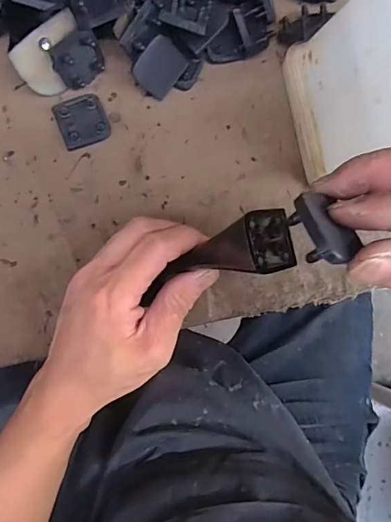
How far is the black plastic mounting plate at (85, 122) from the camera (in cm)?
28.8
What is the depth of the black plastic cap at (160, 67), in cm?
28.6
